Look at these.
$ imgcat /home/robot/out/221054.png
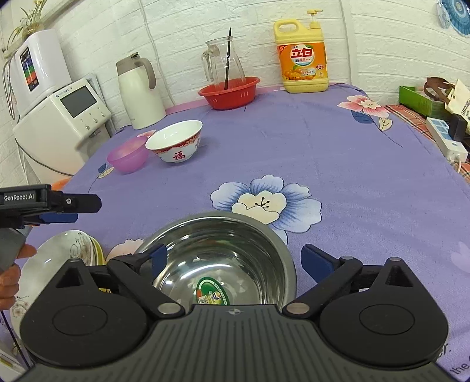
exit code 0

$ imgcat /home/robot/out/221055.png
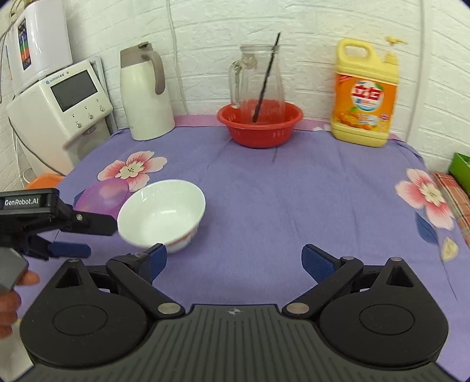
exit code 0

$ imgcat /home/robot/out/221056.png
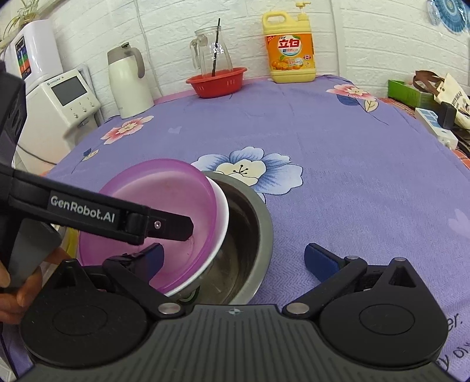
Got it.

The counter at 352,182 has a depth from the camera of 199 mm.
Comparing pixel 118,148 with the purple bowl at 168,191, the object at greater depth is pixel 118,148.
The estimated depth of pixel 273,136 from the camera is 306 mm.
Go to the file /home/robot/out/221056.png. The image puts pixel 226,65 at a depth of 552 mm.
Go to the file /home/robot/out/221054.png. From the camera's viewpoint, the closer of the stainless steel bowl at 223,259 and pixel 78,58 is the stainless steel bowl at 223,259.
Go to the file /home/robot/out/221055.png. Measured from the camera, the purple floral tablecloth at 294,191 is 329 mm away.
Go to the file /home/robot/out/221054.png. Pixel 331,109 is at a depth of 438 mm.
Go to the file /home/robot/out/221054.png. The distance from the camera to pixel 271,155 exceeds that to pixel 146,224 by 63 mm.
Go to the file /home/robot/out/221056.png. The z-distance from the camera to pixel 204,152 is 306 mm.
